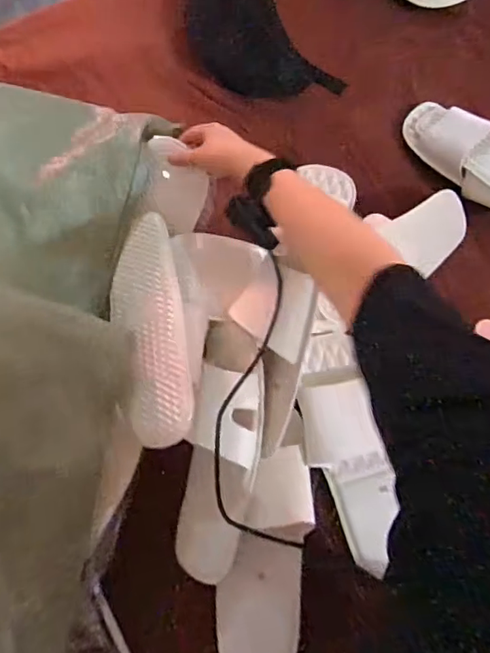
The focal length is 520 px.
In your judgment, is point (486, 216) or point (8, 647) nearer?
point (8, 647)

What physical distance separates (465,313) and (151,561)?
0.54 meters

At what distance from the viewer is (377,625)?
651 mm

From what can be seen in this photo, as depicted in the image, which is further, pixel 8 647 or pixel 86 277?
pixel 86 277

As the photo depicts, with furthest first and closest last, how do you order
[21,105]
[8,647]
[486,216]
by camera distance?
[486,216], [21,105], [8,647]

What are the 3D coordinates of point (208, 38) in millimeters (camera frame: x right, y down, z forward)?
(-61, -473, 769)

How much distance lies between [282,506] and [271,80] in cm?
59.2

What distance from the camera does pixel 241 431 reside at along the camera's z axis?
618 millimetres

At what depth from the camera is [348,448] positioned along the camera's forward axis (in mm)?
670

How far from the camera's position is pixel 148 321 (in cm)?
60.6

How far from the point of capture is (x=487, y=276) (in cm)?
76.0

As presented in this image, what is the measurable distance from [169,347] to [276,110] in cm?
42.7

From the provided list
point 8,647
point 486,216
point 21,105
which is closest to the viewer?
point 8,647

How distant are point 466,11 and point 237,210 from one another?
0.60m

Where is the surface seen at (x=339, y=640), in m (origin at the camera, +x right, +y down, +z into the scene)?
(0.104, 0.325, 0.659)

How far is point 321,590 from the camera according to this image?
0.67 meters

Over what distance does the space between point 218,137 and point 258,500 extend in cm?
41.3

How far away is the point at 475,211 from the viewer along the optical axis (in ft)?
2.37

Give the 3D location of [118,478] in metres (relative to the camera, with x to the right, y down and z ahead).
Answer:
(-0.134, 0.150, 0.610)

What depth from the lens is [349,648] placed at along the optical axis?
65.7 centimetres

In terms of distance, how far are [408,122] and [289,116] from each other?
0.608 feet

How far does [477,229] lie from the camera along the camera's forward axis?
731mm
